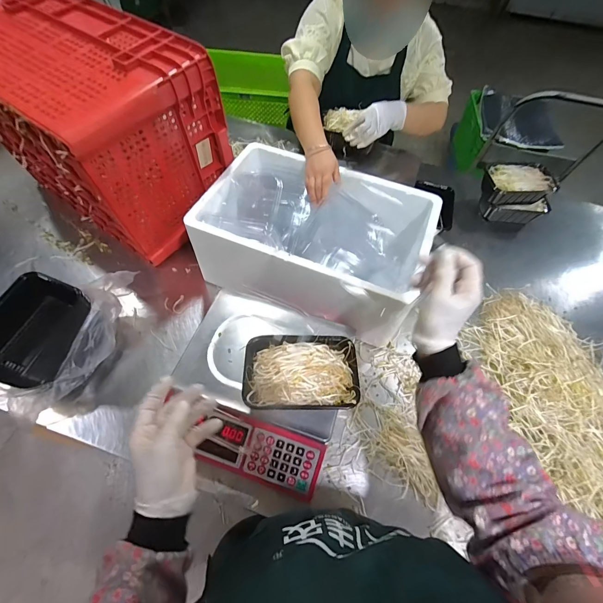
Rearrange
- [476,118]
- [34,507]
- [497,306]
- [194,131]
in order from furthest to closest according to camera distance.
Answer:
[476,118] → [34,507] → [497,306] → [194,131]

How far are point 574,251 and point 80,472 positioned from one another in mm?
1945

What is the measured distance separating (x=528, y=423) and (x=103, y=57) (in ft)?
3.568

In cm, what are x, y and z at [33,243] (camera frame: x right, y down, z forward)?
(-71.4, -15.5, 83.4)

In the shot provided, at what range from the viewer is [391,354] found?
0.704 metres

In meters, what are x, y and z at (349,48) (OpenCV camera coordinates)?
(0.128, -0.677, 0.836)

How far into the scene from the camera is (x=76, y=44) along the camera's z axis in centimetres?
61.6

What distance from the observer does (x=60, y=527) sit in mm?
1184

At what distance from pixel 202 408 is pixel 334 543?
0.664 ft

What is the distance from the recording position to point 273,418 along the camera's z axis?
53.4 cm

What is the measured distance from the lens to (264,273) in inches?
25.64

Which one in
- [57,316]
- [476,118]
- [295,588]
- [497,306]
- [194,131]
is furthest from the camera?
[476,118]

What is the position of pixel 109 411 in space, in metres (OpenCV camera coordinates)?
(-0.378, 0.216, 0.616)

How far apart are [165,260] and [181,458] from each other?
23.20 inches

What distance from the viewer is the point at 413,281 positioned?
41.5cm

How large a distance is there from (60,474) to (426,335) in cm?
154.6

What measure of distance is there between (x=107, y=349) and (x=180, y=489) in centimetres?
42.8

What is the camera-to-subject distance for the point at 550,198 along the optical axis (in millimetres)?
896

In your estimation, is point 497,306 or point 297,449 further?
point 497,306

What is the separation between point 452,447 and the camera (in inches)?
14.39

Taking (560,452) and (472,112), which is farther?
(472,112)

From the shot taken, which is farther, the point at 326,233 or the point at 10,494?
the point at 10,494

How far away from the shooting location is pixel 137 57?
1.864 feet
